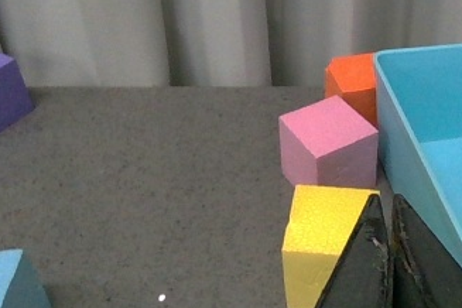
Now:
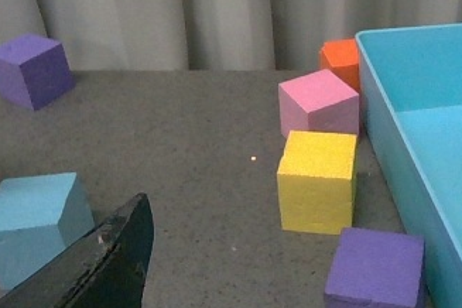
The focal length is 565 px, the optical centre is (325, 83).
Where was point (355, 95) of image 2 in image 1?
[373, 131]
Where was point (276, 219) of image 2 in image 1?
[279, 295]
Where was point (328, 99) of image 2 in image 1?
[341, 139]
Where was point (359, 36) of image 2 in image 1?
[377, 56]
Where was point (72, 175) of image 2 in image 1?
[17, 253]
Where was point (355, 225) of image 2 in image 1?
hidden
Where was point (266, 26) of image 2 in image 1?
[260, 35]
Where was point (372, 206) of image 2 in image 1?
hidden
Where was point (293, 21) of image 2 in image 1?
[291, 29]
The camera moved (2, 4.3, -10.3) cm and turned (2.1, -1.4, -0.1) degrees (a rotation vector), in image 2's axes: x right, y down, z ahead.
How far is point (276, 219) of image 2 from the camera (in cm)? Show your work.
In image 1: (279, 295)
Lens distortion: small
Without the rotation = (279, 295) rotated by (-2.1, 1.4, 0.1) degrees = (292, 319)
Parallax in y = 319 − 219 = 100 px
Pixels from centre = 319 − 83 = 236 px
Depth = (focal length × move down − pixels from centre × move ahead) ÷ parallax = (565 × 4.3 − 236 × (-10.3)) ÷ 100 = (2429.5 − (-2430.8)) ÷ 100 = 4860.3 ÷ 100 = 48.6 cm
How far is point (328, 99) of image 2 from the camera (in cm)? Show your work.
In image 1: (341, 139)
Lens distortion: small
Without the rotation = (341, 139) rotated by (-2.1, 1.4, 0.1) degrees = (355, 160)
Parallax in y = 160 − 99 = 61 px
Pixels from centre = 160 − 83 = 77 px
Depth = (focal length × move down − pixels from centre × move ahead) ÷ parallax = (565 × 4.3 − 77 × (-10.3)) ÷ 61 = (2429.5 − (-793.1)) ÷ 61 = 3222.6 ÷ 61 = 52.8 cm
